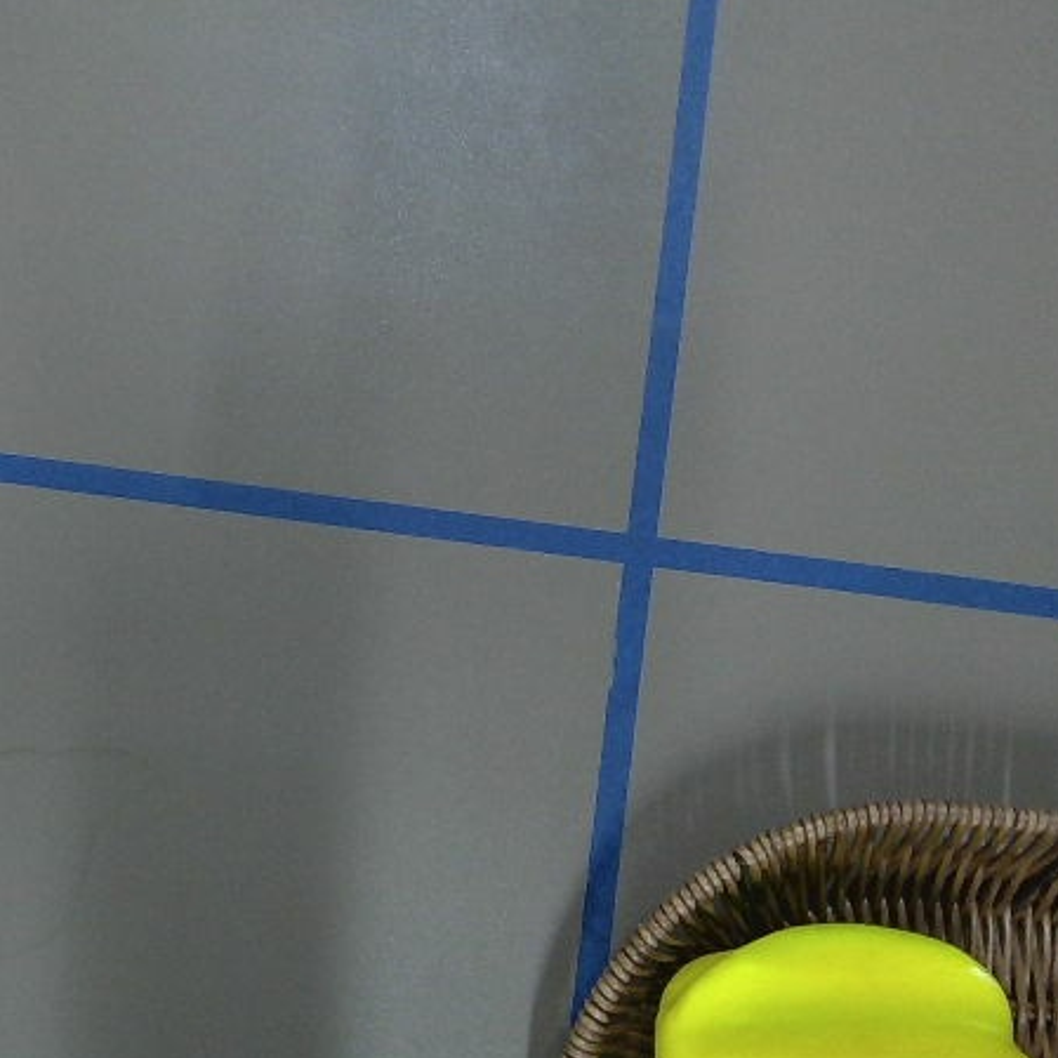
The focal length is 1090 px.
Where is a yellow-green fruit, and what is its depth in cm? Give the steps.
Position in the image: (828, 1009)
Edges: (663, 997), (1004, 997)
Size in the image = 1004 − 663 = 341 px
True size ≈ 9.7 cm
Distance from the camera = focal length × true size / size in the image = 1090 × 9.7 / 341 = 31.0 cm
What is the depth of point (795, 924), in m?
0.339
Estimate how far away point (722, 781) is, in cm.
36.2
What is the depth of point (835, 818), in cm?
31.8
